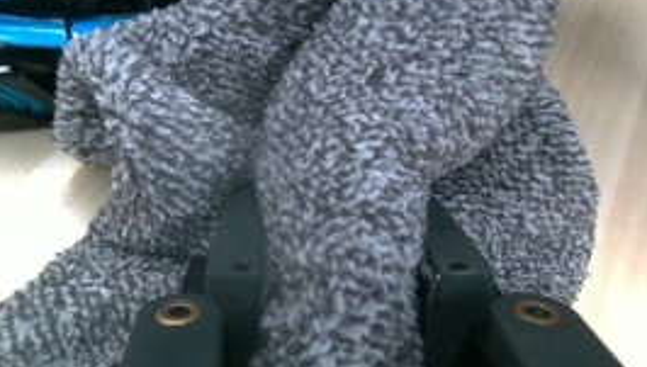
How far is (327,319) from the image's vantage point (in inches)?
2.38

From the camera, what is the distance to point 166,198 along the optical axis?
8.3 centimetres

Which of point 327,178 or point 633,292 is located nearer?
point 327,178

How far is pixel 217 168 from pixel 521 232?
0.055 meters

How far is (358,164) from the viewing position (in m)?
0.070

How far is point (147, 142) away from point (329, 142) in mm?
29

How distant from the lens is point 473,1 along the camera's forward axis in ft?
0.262

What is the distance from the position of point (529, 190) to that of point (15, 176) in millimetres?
101

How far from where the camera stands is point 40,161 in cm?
10.8

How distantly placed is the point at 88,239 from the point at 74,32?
0.039 m

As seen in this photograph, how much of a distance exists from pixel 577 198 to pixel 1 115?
0.112m

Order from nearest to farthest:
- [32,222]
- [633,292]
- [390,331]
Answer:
[390,331], [32,222], [633,292]

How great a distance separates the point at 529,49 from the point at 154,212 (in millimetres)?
62

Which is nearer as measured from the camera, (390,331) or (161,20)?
(390,331)

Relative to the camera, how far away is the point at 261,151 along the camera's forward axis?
83 mm

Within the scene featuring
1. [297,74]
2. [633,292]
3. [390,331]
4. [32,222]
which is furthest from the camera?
[633,292]

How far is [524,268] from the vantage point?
0.096 meters

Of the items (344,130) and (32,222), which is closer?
(344,130)

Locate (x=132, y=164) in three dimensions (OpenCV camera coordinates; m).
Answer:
(-0.030, -0.003, 0.081)

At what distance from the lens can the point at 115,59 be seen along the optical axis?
0.257 feet

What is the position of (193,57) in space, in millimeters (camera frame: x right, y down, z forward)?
(-20, -20, 81)

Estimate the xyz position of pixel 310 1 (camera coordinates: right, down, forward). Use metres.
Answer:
(-0.002, -0.028, 0.083)

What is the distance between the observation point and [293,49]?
0.085 meters
